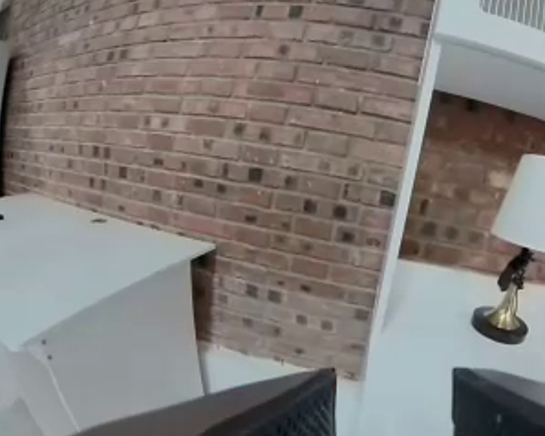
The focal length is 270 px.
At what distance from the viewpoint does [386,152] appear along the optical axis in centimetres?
66.7

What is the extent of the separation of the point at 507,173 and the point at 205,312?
3.479 ft

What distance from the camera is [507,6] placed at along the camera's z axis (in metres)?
0.26

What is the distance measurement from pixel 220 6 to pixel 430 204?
0.88 meters

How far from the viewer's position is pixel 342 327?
0.80 metres

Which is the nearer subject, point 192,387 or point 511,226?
point 511,226

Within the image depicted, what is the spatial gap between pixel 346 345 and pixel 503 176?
69.8cm

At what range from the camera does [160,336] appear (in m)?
0.76

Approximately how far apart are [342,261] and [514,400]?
29.08 inches

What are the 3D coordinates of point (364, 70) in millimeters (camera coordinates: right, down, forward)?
(214, -393, 656)

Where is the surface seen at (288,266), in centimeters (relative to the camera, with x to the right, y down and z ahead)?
(4.3, 14.4, 83.9)

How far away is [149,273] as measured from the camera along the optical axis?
2.317 feet

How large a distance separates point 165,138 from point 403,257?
2.732 ft

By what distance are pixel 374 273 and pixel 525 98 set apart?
593 mm

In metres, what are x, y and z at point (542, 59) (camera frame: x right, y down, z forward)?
(0.367, -0.256, 0.245)

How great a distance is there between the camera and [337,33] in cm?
67.1

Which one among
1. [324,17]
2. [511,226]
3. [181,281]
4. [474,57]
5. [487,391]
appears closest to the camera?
[487,391]

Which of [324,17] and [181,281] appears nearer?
[324,17]

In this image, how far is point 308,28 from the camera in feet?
2.30

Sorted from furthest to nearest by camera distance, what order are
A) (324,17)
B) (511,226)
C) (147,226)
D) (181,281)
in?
(147,226)
(181,281)
(324,17)
(511,226)

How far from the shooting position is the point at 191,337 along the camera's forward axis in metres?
0.89

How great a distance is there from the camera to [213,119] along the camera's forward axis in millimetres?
861

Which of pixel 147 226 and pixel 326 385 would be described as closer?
pixel 326 385
